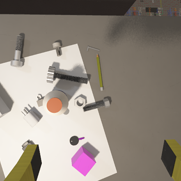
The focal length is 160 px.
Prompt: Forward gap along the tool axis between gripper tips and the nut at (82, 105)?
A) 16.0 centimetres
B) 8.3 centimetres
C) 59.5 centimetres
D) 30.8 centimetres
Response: D

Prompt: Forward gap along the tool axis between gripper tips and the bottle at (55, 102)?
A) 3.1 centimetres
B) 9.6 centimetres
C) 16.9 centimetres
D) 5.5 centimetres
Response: C

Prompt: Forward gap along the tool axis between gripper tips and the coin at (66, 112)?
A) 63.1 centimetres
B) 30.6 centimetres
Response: B

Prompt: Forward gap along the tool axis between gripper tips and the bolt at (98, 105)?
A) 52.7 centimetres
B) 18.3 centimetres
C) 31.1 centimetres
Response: C

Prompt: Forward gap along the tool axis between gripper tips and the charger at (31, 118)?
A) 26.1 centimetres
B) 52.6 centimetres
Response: A

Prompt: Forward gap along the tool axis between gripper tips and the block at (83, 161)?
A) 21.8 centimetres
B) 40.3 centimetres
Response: A

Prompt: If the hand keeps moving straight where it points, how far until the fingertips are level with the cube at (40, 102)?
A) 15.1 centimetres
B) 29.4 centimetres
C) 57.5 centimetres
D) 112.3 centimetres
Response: B

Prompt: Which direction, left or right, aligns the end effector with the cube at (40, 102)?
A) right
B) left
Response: B

